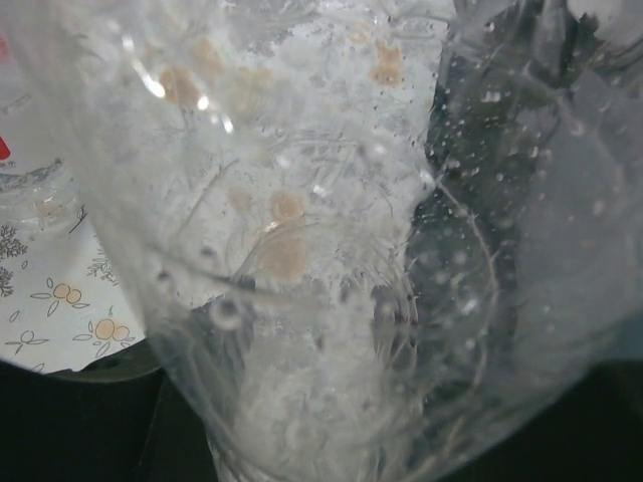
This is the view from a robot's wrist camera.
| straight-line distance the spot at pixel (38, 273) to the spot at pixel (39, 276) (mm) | 2 |
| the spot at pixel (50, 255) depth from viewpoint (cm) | 25.3 |
